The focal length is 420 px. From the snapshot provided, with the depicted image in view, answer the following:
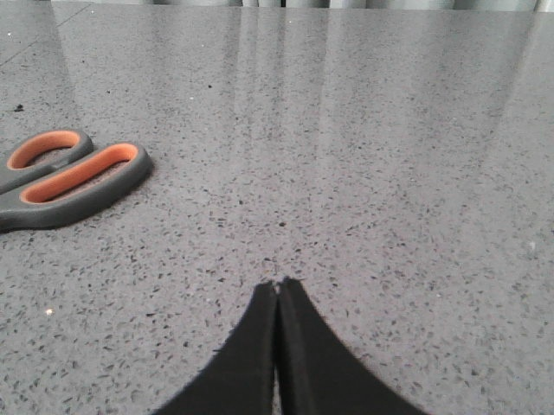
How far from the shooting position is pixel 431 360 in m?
0.147

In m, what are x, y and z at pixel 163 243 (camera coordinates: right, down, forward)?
(-0.053, 0.020, 0.192)

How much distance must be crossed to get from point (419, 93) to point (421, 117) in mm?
43

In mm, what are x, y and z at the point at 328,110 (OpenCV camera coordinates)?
(35, -63, 305)

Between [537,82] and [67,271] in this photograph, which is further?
[537,82]

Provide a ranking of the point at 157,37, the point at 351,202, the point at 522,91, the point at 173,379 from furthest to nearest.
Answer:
the point at 157,37 > the point at 522,91 > the point at 351,202 > the point at 173,379

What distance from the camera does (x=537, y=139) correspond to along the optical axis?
27.3cm

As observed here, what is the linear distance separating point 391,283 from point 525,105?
222 millimetres

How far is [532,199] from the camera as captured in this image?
22.2cm

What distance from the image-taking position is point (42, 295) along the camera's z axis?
0.551 ft

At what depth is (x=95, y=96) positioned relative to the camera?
317mm

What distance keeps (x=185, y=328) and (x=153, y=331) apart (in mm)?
11

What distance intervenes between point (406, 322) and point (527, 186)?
125 mm

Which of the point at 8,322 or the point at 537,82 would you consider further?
the point at 537,82

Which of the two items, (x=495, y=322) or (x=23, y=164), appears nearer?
(x=495, y=322)

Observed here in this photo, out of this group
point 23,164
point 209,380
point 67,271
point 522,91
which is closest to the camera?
point 209,380

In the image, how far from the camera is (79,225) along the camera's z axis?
202mm

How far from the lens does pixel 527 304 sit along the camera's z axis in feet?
0.547

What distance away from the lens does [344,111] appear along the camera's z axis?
0.992 ft

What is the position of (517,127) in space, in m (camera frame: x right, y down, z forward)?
(0.159, -0.048, 0.287)

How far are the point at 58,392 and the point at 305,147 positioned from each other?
178mm

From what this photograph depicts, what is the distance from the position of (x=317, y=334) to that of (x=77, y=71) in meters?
0.350

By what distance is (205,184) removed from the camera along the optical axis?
0.229 m
